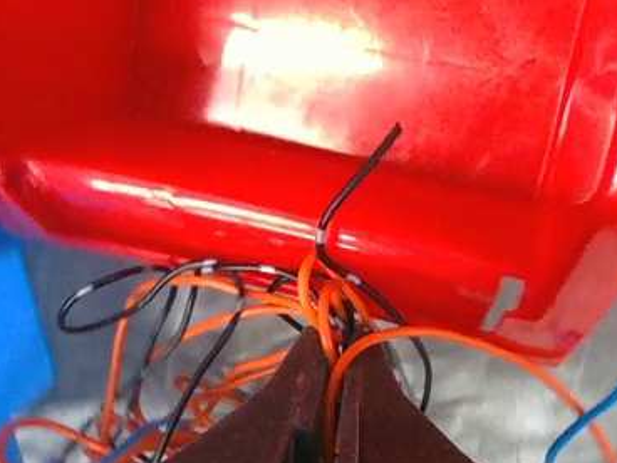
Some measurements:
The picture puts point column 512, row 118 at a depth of fifteen centimetres.
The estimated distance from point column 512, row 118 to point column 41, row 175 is ten centimetres.
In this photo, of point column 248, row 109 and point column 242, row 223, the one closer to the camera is point column 242, row 223.
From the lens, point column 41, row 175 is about fourteen centimetres away.
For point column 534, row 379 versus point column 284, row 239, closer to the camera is point column 284, row 239.
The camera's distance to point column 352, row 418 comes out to nine centimetres.
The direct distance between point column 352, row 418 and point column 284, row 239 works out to five centimetres.
